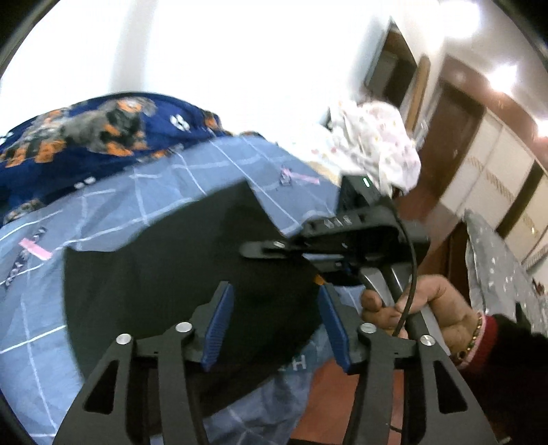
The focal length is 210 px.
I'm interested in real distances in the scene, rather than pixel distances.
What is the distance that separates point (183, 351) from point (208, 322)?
0.75 inches

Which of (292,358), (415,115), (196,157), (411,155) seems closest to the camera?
(292,358)

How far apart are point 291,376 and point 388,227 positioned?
18.1cm

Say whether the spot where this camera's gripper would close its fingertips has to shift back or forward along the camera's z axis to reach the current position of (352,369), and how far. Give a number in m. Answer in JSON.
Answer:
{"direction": "back", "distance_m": 0.069}

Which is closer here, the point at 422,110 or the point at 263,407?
the point at 263,407

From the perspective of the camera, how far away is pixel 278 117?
0.816 meters

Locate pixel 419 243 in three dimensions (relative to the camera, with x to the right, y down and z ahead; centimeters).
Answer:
(12.8, 1.1, 15.4)

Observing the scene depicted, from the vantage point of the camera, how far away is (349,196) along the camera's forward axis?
8.35 inches

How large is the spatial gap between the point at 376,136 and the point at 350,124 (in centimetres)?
16.0

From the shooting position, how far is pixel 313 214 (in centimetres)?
41.6

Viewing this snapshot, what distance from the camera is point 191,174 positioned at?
1.344 ft

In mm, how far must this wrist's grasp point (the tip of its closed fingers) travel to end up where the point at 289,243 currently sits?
64

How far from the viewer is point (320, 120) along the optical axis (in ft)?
3.305

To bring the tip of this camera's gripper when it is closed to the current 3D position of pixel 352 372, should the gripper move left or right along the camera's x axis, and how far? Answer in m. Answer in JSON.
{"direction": "right", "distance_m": 0.029}

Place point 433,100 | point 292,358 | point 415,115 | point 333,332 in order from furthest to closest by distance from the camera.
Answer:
point 433,100 → point 415,115 → point 292,358 → point 333,332

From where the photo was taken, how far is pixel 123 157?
341 mm

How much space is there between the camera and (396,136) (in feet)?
2.904

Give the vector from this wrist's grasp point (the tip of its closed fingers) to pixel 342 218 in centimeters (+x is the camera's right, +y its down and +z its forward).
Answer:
(5.5, -4.5, 3.4)

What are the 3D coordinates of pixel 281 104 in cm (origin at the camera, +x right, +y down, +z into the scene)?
(2.8, -53.5, 77.4)

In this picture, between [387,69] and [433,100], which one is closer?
[387,69]

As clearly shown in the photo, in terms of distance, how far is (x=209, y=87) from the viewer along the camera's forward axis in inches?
20.91

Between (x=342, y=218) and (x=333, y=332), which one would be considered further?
(x=342, y=218)

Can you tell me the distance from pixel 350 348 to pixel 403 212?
2.532 meters

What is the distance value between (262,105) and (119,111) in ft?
1.825

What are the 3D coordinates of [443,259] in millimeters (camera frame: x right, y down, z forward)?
(1661, 274, 1582)

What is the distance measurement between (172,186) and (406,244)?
38.7 cm

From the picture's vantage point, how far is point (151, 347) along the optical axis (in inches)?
2.51
